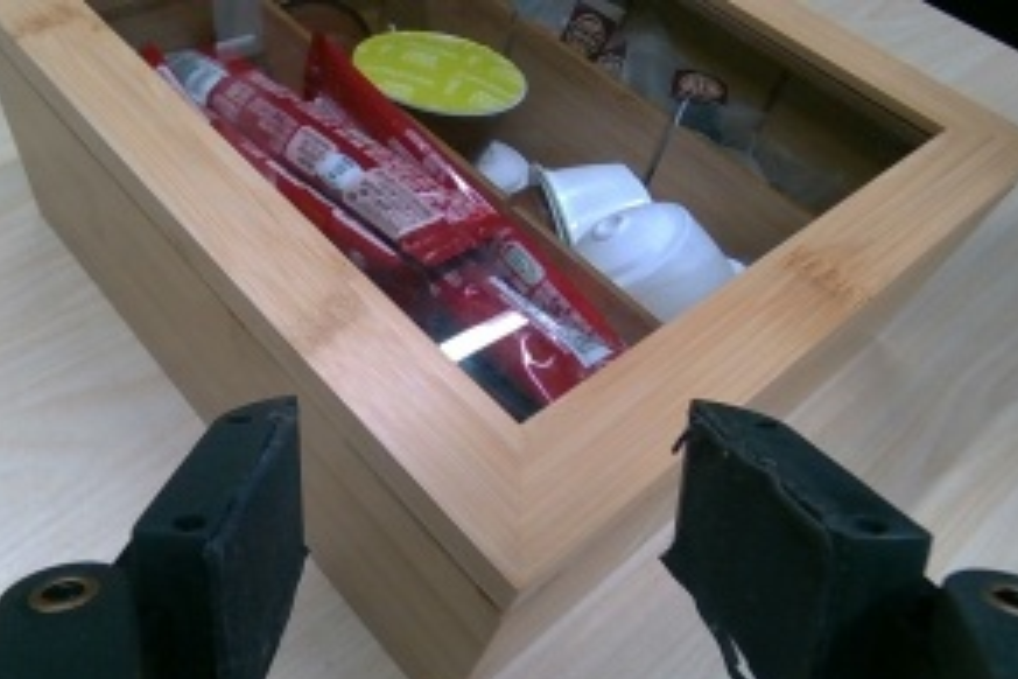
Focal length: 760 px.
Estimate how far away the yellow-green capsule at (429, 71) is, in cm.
23.1
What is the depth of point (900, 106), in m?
0.232
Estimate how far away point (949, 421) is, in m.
0.274
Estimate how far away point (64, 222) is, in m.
0.255
